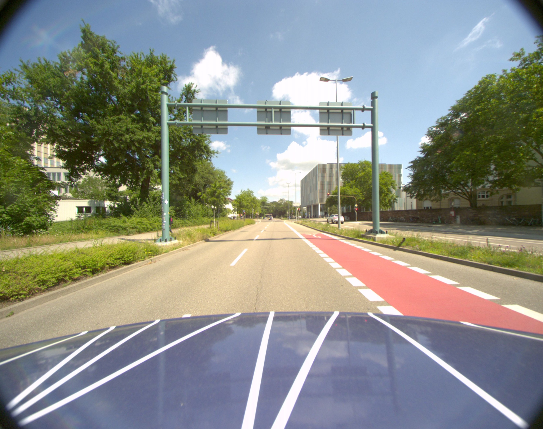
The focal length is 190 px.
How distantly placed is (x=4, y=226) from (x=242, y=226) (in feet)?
58.7

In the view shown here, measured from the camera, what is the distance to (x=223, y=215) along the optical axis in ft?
141

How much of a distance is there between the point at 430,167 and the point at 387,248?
2411 cm

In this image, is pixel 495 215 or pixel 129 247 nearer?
pixel 129 247

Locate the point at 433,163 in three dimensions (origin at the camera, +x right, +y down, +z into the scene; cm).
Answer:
(2112, -699, 2496)

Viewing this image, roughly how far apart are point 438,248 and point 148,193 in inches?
989

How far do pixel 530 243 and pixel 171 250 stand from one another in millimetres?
19527

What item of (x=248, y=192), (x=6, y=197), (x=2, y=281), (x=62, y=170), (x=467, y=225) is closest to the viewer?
(x=2, y=281)

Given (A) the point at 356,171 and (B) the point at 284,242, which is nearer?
(B) the point at 284,242

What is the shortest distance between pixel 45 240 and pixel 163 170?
23.7 ft

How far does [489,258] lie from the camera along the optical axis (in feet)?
16.9

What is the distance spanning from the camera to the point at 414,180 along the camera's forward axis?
27.9 meters

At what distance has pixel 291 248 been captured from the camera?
9345mm

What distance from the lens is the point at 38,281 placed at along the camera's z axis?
152 inches

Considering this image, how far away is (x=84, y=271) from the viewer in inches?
187

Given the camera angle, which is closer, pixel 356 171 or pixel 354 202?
pixel 354 202

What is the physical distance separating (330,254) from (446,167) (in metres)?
24.8

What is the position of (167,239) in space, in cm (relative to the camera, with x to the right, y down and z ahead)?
(-512, 109, 929)

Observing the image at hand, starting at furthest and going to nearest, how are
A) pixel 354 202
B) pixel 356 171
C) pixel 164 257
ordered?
pixel 356 171 > pixel 354 202 > pixel 164 257

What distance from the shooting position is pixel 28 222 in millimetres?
9813

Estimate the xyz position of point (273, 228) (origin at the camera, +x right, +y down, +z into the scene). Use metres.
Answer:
(0.08, 1.47, 24.57)

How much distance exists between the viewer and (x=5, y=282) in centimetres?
379

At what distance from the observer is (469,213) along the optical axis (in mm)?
24576
